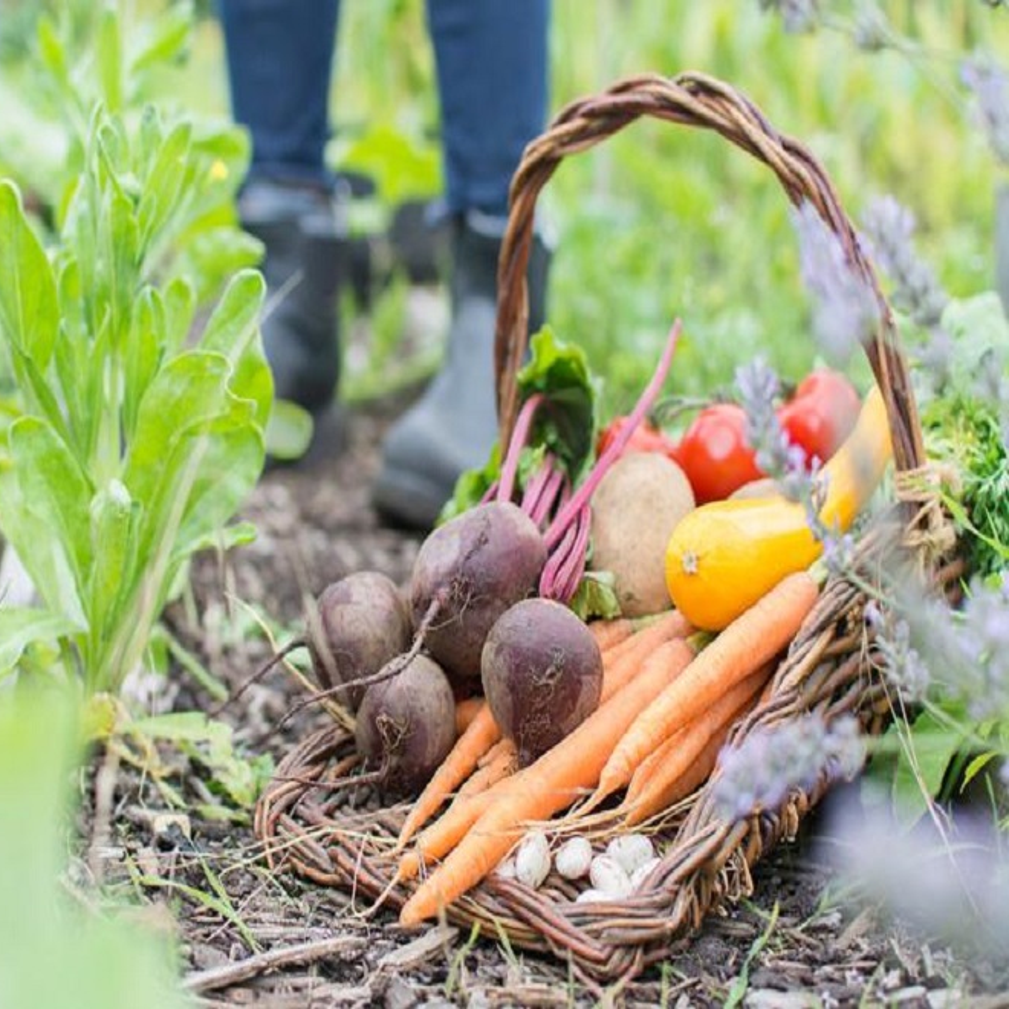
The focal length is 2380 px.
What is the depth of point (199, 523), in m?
1.317
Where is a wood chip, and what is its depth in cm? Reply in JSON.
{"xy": [274, 962], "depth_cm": 108.9}
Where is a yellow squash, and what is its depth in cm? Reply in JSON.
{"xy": [771, 531], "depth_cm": 118.7}
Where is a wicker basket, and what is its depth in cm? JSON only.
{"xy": [800, 681], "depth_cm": 112.7}
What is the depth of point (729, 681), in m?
1.163
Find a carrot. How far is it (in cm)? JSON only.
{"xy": [541, 788], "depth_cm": 116.0}
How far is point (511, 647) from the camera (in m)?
1.155
